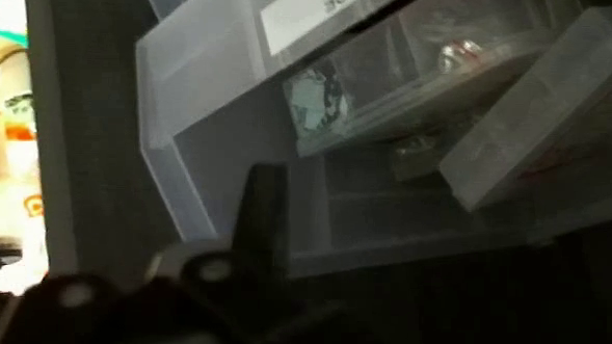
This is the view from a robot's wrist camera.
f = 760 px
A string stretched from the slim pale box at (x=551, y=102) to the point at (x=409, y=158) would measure 126 millimetres.
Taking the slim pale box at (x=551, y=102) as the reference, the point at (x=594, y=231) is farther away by 212 millimetres.
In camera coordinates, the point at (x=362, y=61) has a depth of 322 millimetres.
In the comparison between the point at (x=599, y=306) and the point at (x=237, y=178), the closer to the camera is the point at (x=237, y=178).
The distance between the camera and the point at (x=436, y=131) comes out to 379 millimetres.
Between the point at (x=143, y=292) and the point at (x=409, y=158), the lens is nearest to the point at (x=143, y=292).
